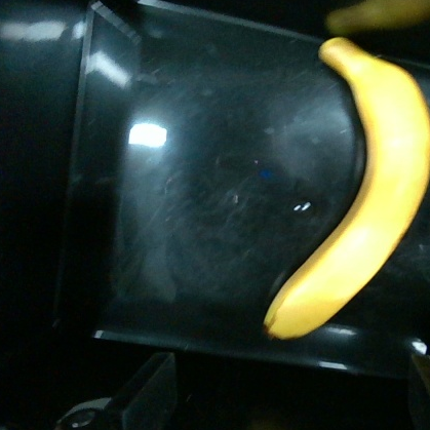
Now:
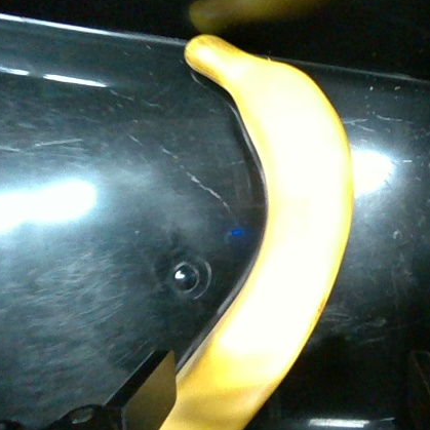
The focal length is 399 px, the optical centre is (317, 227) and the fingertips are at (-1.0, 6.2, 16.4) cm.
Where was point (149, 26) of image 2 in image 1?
[296, 26]
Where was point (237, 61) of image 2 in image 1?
[360, 60]
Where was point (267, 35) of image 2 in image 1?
[380, 38]
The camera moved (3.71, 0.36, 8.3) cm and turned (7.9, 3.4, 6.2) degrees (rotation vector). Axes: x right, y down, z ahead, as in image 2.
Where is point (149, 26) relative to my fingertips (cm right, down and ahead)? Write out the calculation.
Same point in image 1: (296, 26)
Lens distortion: small
Without the rotation = (296, 26) rotated by (-7.9, -3.4, -6.2) degrees = (256, 94)
Parallax in x = 256 - 149 = 107 px
Pixels from centre = 256 - 317 = -61 px
Depth = (focal length * move right - pixels from centre * move ahead) / parallax = (399 * 3.71 - (-61) * 8.3) / 107 = (1480.29 - (-506.3)) / 107 = 1986.59 / 107 = 18.6 cm
Right of the camera = (x - centre x) * depth / focal length = (149 - 317) * 18.6 / 399 = -7.8 cm
Down from the camera = (y - centre y) * depth / focal length = (26 - 227) * 18.6 / 399 = -9.4 cm
From the fingertips = (right, down, depth) - fingertips = (-7.8, -9.4, 18.6) - (-1.0, 6.2, 16.4) = (-6.8, -15.6, 2.2) cm
Between the fingers? no
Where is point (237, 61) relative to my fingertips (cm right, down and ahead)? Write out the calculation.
Same point in image 1: (360, 60)
Lens distortion: small
Without the rotation = (360, 60) rotated by (-7.9, -3.4, -6.2) degrees = (320, 120)
Parallax in x = 320 - 237 = 83 px
Pixels from centre = 320 - 317 = 3 px
Depth = (focal length * move right - pixels from centre * move ahead) / parallax = (399 * 3.71 - 3 * 8.3) / 83 = (1480.29 - 24.9) / 83 = 1455.39 / 83 = 17.5 cm
Right of the camera = (x - centre x) * depth / focal length = (237 - 317) * 17.5 / 399 = -3.5 cm
Down from the camera = (y - centre y) * depth / focal length = (61 - 227) * 17.5 / 399 = -7.3 cm
From the fingertips = (right, down, depth) - fingertips = (-3.5, -7.3, 17.5) - (-1.0, 6.2, 16.4) = (-2.5, -13.5, 1.1) cm
Between the fingers? no
